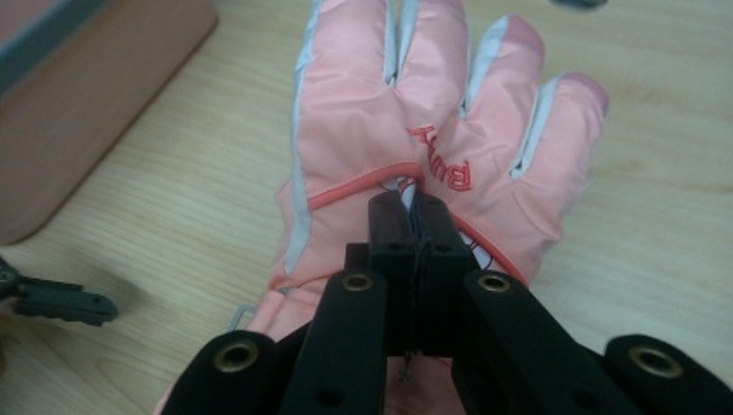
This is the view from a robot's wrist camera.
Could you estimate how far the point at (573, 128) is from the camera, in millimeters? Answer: The camera is 134 millimeters from the point at (573, 128).
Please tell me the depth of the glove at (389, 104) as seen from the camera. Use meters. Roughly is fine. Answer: About 0.12 meters from the camera.
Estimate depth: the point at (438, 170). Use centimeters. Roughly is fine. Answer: Depth: 13 centimeters.
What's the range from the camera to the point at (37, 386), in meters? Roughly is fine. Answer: Roughly 0.19 meters from the viewpoint.
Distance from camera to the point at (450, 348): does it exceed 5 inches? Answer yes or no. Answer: No
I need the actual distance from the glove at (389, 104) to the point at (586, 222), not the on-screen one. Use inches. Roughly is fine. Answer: About 6 inches, straight-line.
